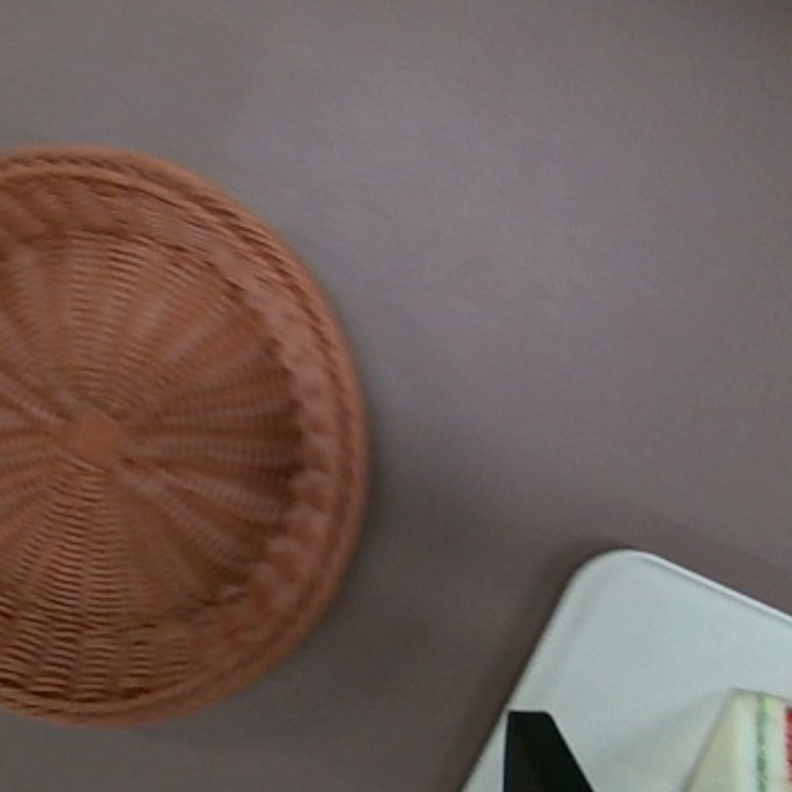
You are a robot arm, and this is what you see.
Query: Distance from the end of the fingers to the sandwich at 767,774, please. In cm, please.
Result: Looks like 40.3 cm.
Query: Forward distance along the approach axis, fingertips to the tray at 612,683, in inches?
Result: 11.5 in in the pointing direction.
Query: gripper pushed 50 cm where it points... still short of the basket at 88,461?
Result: No.
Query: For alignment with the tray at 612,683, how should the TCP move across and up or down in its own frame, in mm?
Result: The sideways and vertical offset from the gripper's axis to the tray at 612,683 is 172 mm right and 130 mm down.
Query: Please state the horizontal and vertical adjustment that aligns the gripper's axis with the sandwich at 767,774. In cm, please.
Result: To line the gripper up with the sandwich at 767,774 in its own frame, it should move 24.8 cm right and 17.0 cm down.
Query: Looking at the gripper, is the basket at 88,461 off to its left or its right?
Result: I'm going with left.
